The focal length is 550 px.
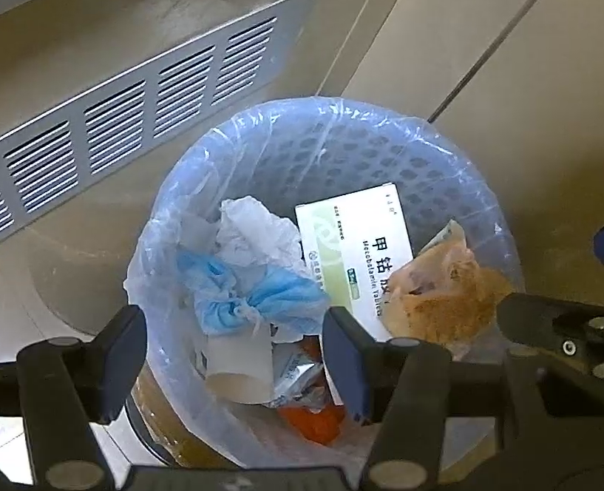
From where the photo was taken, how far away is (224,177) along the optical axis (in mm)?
336

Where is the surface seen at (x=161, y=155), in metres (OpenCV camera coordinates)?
(-0.078, -0.050, 0.298)

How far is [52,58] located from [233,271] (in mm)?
193

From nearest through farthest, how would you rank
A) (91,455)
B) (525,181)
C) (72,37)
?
(91,455) → (72,37) → (525,181)

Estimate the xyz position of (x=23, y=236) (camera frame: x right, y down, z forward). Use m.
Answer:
(-0.143, -0.003, 0.261)

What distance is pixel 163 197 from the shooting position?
30.0 centimetres

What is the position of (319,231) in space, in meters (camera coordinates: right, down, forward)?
(0.011, -0.009, 0.371)

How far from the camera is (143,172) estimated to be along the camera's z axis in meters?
0.299

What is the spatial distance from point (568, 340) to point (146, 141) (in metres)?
0.215

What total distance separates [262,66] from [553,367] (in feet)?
0.776

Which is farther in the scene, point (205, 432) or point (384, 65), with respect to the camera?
point (384, 65)

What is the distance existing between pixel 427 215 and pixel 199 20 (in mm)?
230

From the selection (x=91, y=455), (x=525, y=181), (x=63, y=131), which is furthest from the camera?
(x=525, y=181)

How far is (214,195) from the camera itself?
1.091 feet

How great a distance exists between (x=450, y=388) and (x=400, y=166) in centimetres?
29.5

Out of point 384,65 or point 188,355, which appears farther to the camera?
point 384,65

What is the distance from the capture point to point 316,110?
0.343 metres

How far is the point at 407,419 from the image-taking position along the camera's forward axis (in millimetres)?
80

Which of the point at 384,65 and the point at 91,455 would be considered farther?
the point at 384,65

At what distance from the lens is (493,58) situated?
0.312 m

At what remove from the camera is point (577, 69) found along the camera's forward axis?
27.1 cm

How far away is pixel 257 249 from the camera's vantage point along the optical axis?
0.344 meters
